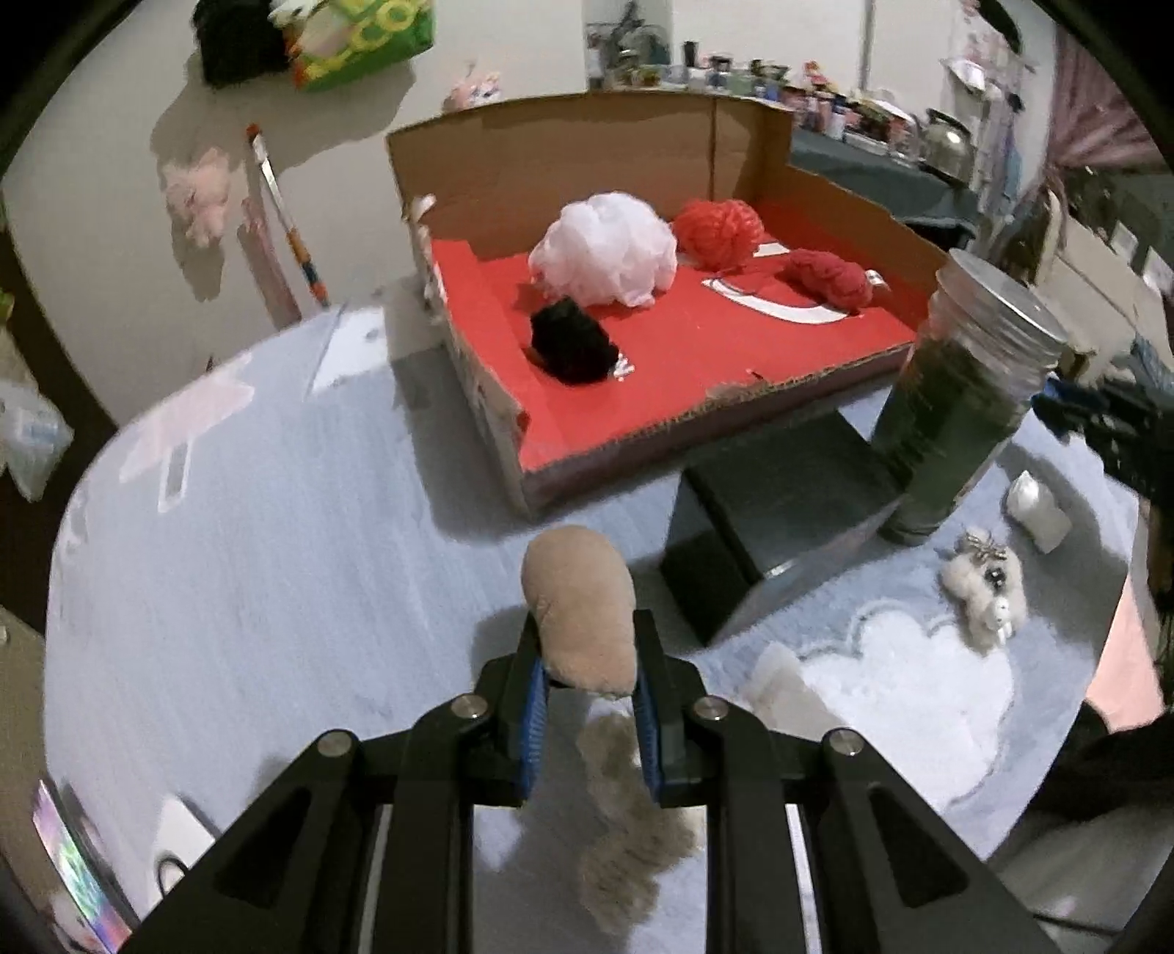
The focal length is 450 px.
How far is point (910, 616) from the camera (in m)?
0.158
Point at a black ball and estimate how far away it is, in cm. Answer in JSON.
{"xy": [573, 343], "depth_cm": 21.6}
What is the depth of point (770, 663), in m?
0.154
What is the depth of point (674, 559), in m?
0.158
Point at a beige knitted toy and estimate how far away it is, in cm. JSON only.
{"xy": [625, 806], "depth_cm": 11.8}
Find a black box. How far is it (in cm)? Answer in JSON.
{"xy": [778, 500], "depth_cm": 11.9}
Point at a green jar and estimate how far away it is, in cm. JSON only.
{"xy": [952, 426], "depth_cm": 12.6}
